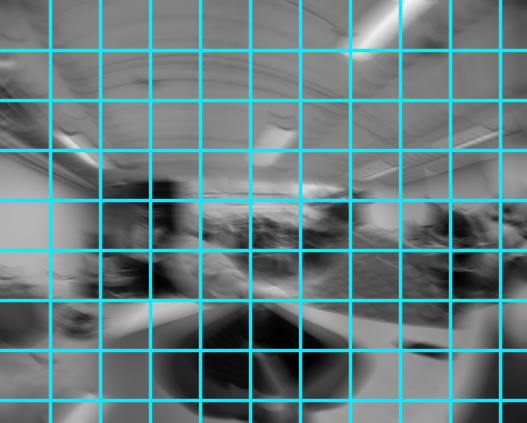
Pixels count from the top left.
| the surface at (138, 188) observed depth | 11.0 ft |
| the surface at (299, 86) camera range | 5.3 ft |
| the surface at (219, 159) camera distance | 10.5 ft |
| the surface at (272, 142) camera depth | 7.4 ft |
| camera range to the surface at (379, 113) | 6.4 ft |
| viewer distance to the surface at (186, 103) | 5.5 ft |
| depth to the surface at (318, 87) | 5.3 ft |
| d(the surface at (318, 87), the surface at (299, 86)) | 0.8 ft |
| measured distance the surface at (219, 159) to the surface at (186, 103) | 5.2 ft |
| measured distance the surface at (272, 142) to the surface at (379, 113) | 5.8 ft |
